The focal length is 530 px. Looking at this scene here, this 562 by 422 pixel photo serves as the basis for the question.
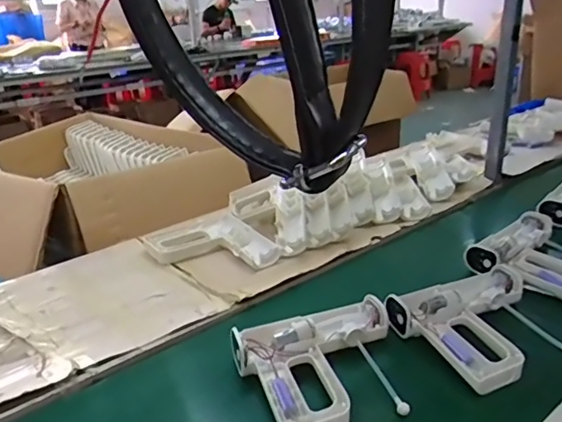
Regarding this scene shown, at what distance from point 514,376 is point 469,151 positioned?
0.883 metres

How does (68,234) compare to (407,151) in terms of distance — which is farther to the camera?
(407,151)

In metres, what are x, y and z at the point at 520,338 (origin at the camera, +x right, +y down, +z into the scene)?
(0.312, 0.166, 0.707)

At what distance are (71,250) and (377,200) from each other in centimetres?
64.9

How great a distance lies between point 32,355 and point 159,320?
0.586 ft

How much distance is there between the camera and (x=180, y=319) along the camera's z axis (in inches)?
30.51

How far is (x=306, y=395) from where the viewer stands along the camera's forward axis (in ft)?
2.023

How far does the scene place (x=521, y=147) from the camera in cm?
148.8

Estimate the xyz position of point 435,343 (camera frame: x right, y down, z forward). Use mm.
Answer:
(201, 172, 699)

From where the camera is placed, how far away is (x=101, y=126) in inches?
64.68

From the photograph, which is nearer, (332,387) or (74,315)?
(332,387)

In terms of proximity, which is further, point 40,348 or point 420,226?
point 420,226

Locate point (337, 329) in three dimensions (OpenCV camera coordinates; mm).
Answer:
(75, 157, 708)

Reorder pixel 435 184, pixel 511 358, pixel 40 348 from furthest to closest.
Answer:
pixel 435 184 → pixel 40 348 → pixel 511 358

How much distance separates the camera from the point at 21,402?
2.025 feet

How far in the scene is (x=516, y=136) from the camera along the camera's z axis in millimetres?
1657

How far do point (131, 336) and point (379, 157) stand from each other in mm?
729

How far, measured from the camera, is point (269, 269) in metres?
0.924

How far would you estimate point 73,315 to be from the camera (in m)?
0.807

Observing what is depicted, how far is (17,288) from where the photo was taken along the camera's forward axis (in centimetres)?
88.5

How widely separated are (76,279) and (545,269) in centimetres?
76.8

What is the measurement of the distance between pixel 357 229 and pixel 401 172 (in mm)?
293

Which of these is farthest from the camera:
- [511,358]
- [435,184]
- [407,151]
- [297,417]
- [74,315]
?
[407,151]
